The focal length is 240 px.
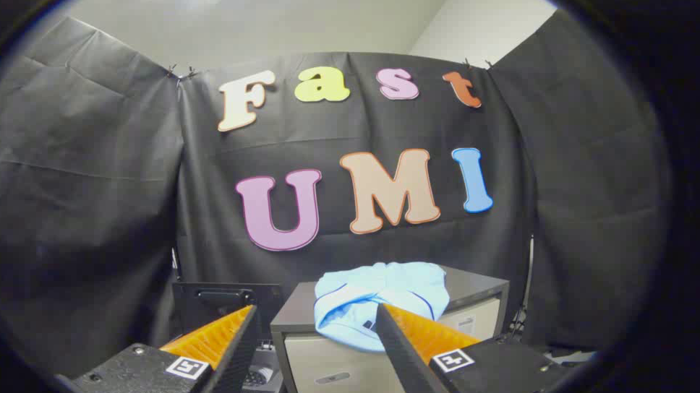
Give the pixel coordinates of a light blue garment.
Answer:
(382,300)

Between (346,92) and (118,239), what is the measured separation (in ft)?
3.375

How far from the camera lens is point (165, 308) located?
0.515 m

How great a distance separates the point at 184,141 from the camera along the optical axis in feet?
2.504

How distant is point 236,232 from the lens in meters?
0.742

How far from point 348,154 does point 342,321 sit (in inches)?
26.80

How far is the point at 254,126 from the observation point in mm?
826

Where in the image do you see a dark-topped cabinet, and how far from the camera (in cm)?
[350, 381], 21.4 cm

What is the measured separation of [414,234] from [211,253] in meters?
0.716

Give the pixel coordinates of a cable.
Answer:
[529, 279]

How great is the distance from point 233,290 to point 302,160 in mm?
532

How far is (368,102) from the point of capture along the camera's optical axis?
2.930 feet

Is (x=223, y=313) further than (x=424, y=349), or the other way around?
(x=223, y=313)

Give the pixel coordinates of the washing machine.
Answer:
[256,388]

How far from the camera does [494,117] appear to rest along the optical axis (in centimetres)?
99.1

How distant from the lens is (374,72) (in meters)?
0.947

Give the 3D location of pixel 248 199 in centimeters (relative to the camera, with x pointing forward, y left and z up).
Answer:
(76.3, 34.8, -0.7)

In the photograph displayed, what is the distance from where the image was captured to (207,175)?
0.758 meters

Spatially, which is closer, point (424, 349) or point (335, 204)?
point (424, 349)

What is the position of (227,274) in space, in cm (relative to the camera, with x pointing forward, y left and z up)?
(70.3, 42.1, -30.9)

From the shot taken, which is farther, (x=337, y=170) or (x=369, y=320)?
(x=337, y=170)
